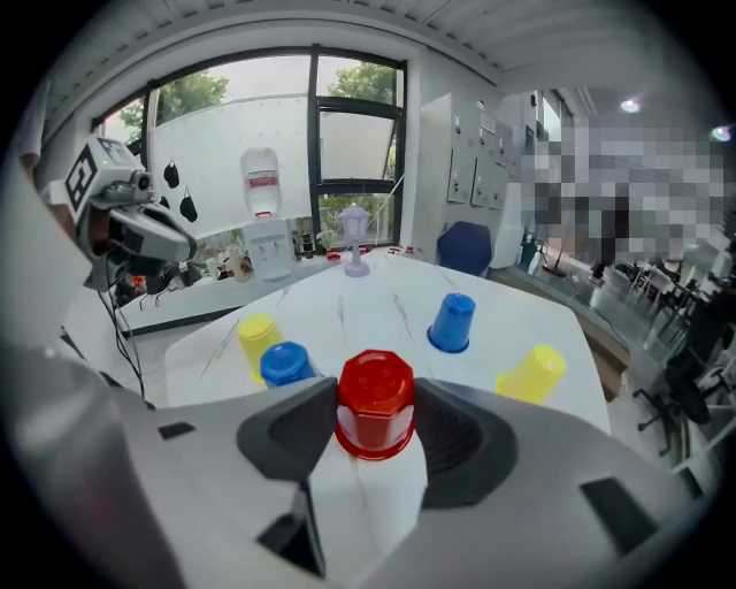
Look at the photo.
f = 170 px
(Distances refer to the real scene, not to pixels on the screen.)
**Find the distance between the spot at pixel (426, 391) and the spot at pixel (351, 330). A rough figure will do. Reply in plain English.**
Just about 217 millimeters.

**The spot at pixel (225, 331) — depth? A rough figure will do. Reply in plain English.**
About 274 millimeters from the camera.

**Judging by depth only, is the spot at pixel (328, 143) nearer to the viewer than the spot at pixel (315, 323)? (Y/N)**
N

